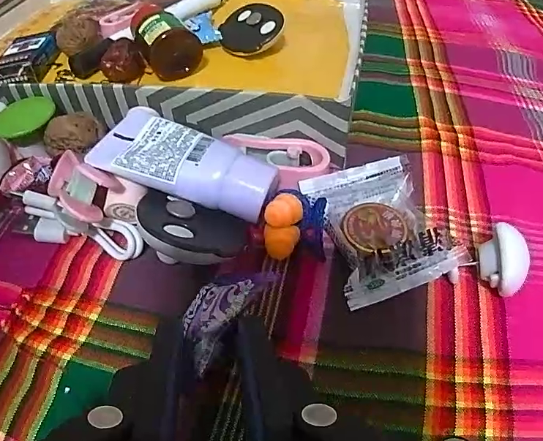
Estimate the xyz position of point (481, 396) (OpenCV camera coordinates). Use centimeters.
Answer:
(6.8, 5.5, 12.4)

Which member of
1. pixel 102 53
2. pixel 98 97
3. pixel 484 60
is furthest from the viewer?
pixel 484 60

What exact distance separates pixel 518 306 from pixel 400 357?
5.3 centimetres

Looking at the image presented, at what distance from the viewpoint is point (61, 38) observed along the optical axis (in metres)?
0.262

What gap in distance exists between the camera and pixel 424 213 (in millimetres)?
179

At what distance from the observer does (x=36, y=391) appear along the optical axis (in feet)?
0.406

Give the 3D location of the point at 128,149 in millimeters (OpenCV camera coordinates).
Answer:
(-53, -27, 161)

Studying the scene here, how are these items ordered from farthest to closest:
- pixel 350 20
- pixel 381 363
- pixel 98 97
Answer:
pixel 350 20 > pixel 98 97 > pixel 381 363

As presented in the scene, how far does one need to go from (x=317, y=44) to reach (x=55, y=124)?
0.581ft

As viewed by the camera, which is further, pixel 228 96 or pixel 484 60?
pixel 484 60

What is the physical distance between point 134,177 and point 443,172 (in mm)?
134

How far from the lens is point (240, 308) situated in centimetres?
12.7

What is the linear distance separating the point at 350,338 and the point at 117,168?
0.100 meters

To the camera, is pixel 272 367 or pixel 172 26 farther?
pixel 172 26

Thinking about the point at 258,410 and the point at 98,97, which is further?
the point at 98,97

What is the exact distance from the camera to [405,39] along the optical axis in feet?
0.979

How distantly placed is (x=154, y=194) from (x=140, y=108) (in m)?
0.048

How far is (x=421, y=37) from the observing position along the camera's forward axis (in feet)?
0.984

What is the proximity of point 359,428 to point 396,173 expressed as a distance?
4.62 inches

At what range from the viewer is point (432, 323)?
0.144 m

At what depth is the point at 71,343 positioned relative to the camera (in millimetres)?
137

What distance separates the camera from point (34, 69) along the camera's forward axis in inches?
9.63

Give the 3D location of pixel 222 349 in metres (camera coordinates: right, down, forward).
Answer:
(-0.014, 0.038, 0.127)
